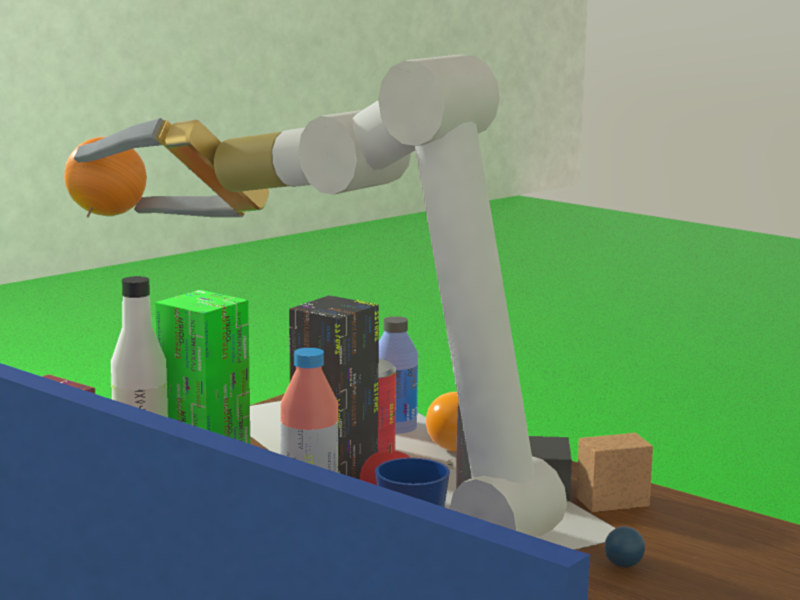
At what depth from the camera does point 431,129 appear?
109.6 cm

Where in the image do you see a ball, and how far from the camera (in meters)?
(624, 546), 1.428 meters

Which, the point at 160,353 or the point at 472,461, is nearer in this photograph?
the point at 472,461

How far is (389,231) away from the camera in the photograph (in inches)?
242.27

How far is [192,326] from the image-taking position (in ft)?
5.277

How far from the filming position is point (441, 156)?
3.645 feet

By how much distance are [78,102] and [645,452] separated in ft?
13.326

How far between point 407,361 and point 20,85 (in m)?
3.676

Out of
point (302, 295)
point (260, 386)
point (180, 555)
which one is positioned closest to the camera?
point (180, 555)

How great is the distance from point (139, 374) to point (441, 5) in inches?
197.26

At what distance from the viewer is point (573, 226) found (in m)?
6.293

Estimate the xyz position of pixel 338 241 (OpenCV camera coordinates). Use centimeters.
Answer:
(-24.8, -23.6, 595.7)

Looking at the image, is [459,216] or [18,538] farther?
[459,216]

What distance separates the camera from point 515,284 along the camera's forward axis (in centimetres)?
530.1

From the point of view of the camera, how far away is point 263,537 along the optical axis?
0.879 m

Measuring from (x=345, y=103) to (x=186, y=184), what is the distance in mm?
841

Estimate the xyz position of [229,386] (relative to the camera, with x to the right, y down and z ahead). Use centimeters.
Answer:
(-19.0, 9.7, 164.7)

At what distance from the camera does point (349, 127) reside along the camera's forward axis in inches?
46.40
